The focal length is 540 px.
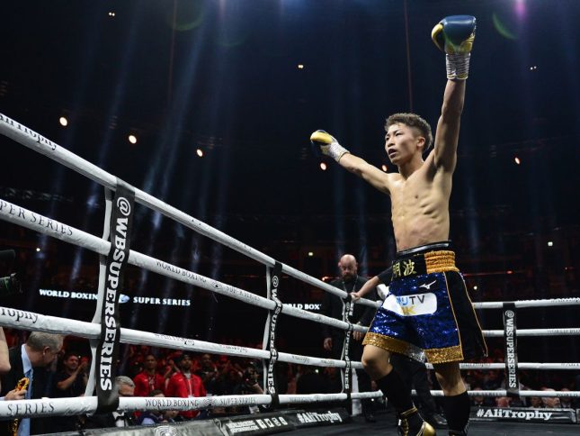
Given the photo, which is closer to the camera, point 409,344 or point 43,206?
point 409,344

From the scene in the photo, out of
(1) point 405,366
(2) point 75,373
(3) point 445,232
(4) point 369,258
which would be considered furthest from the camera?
(4) point 369,258

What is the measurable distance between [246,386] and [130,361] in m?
3.05

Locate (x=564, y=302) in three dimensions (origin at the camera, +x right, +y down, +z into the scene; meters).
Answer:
(2.13, 0.65, 4.32)

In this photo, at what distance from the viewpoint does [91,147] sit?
600 inches

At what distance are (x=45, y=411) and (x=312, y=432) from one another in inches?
76.8

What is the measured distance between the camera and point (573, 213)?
1648 centimetres

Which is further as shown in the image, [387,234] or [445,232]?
[387,234]

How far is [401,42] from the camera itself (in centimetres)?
1264

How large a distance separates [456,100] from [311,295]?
1506cm

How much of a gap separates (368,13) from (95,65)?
6.96 meters

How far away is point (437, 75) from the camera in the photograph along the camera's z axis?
45.4 feet

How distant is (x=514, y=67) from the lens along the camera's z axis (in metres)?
13.2

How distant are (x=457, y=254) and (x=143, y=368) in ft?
40.6

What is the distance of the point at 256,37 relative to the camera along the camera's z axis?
12.6 m

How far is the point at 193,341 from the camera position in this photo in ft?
7.70

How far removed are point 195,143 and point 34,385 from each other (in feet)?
44.2

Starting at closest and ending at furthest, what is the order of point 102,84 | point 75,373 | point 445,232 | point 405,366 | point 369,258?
point 445,232 < point 405,366 < point 75,373 < point 102,84 < point 369,258

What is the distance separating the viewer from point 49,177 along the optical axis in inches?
595

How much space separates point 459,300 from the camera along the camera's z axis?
247cm

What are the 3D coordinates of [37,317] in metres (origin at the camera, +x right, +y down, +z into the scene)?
(-0.76, 0.30, 1.57)

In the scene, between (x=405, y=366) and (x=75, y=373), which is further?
(x=75, y=373)

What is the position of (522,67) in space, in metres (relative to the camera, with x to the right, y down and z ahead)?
(5.51, -3.59, 13.15)
